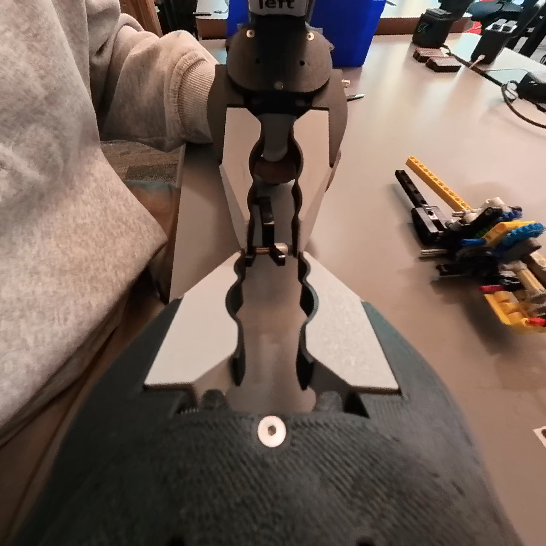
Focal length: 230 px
<question>Does point (461, 357) lie farther from the camera than point (229, 328)?</question>
<answer>Yes.</answer>
<question>Is point (389, 83) more than 38 inches from where the picture was taken?</question>
<answer>No.</answer>
<question>For my depth test, please say which of point (200, 256) and point (240, 53) is the farther object. Reply in plain English.</question>
<answer>Looks like point (200, 256).</answer>
<question>What's the depth of point (502, 232) in this frame in inches? Round it. Reply in plain English.</question>
<answer>The camera is 7 inches from point (502, 232).</answer>
<question>Distance between point (461, 357) and point (240, 53) please
[inches] Round it. Reply in plain English.</question>
<answer>They're about 10 inches apart.</answer>
<question>How far does the camera sit from point (54, 243) in inches? Round it. Reply in plain English.</question>
<answer>That's 7 inches.</answer>
<question>What's the 3D distance point (229, 328) to point (200, 256) in inches? Round it. Reply in plain English.</question>
<answer>6 inches</answer>
<question>From point (502, 232), how far is point (389, 83) in inches? Round it. Reply in plain English.</question>
<answer>roughly 17 inches</answer>
